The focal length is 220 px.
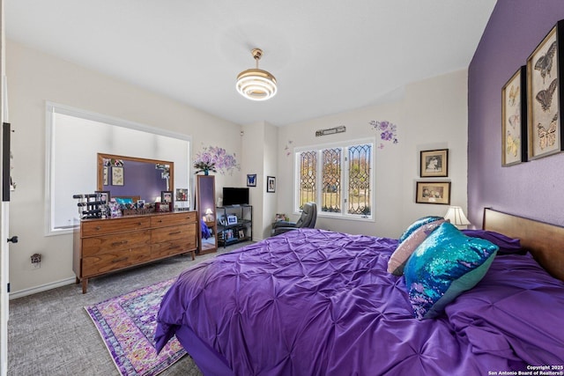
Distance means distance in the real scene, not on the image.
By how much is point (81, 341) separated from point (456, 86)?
15.4 ft

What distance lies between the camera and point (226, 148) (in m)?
4.68

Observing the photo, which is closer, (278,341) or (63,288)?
(278,341)

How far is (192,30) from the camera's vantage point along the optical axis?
6.93 ft

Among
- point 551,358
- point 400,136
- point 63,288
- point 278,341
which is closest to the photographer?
point 551,358

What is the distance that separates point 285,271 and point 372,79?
283cm

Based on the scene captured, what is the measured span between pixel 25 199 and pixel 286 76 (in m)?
3.39

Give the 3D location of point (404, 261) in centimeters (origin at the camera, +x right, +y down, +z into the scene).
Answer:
(79, 47, 138)

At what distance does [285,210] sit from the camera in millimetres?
4965

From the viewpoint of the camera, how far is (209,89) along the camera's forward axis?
3.30m

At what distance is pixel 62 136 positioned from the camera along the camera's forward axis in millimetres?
2695

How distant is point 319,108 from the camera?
13.2 feet

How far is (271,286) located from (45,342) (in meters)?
1.93

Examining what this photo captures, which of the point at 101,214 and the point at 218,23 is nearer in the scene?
the point at 218,23

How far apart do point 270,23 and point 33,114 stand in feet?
9.37

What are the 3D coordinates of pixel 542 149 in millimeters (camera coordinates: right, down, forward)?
(1414, -210, 1173)

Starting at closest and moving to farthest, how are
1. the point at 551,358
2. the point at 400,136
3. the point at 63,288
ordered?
the point at 551,358 → the point at 63,288 → the point at 400,136

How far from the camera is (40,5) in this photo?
1863 mm

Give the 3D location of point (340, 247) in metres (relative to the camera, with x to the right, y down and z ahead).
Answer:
(0.55, 0.56, 2.03)

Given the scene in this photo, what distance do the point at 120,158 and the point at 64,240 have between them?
48.5 inches

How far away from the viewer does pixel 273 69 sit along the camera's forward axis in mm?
2746

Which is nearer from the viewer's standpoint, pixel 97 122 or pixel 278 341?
pixel 278 341

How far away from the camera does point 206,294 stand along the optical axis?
4.34 feet
